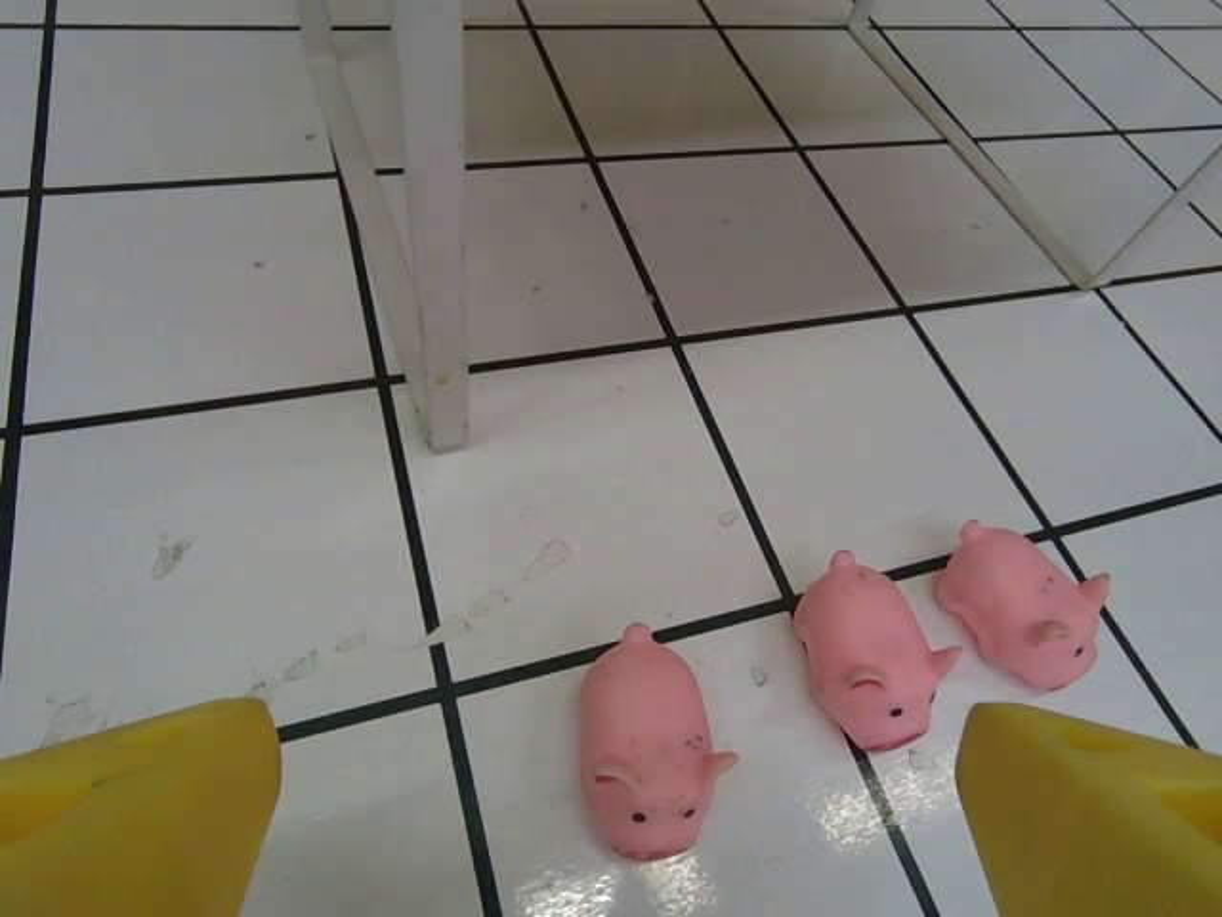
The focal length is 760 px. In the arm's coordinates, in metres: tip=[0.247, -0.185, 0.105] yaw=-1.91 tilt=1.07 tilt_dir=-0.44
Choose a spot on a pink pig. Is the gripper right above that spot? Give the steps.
Pink pig: at (652, 765)
Where the gripper would land: (535, 846)
Error right in the picture ≈ 0.022 m
Error up in the picture ≈ 0.014 m
Picture right, in the arm's axes = (cos(yaw), sin(yaw)) = (cos(-1.91), sin(-1.91)) = (-0.333, -0.943)
Picture up, in the arm's axes = (-sin(yaw), cos(yaw)) = (0.943, -0.333)
Move = error right × picture right + error up × picture up = 0.022 × (-0.333, -0.943) + 0.014 × (0.943, -0.333) = (0.006, -0.025) m
Goal = tip + move = (0.247, -0.185) + (0.006, -0.025) = (0.253, -0.210) m
Length of the move = √(0.006² + (-0.025)²) = 0.026 m
Lined up (within 0.02 m)? 0.026 ≥ 0.02, so no
